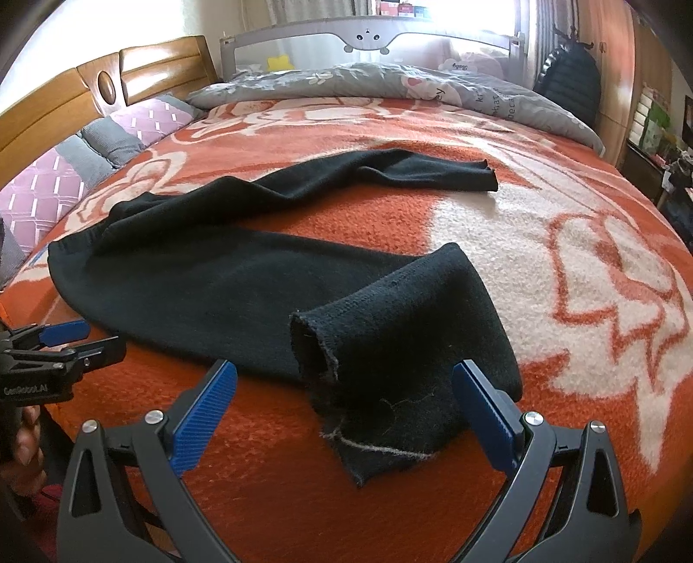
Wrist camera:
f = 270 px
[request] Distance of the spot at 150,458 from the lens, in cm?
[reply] 4.4
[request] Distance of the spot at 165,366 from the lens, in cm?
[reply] 15.9
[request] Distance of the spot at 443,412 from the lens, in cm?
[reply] 12.4
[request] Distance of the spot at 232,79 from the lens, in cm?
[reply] 126.4
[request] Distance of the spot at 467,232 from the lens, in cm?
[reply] 24.8
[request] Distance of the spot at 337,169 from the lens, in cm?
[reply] 29.5
